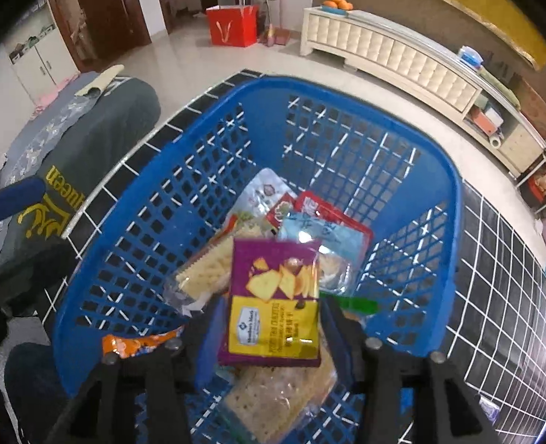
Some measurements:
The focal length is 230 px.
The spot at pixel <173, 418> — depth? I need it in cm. Maybe 3.8 cm.
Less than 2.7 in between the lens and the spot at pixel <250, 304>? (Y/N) N.
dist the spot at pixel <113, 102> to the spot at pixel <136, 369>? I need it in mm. Roughly 543 mm in a straight line.
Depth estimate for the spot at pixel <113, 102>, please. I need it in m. It's 0.366 m away.
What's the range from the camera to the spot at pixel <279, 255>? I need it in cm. It's roughly 12.8 cm from the lens.
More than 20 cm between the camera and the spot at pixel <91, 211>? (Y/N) Y.
